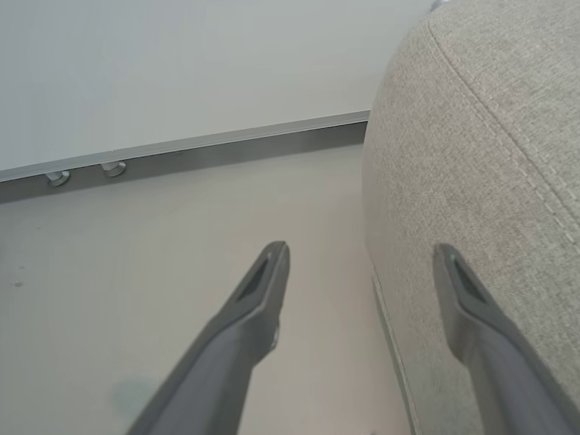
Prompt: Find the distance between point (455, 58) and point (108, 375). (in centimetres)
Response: 49.3

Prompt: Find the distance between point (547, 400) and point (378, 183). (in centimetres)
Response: 20.0

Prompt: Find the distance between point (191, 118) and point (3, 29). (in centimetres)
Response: 23.5

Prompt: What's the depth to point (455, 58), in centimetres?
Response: 18.4

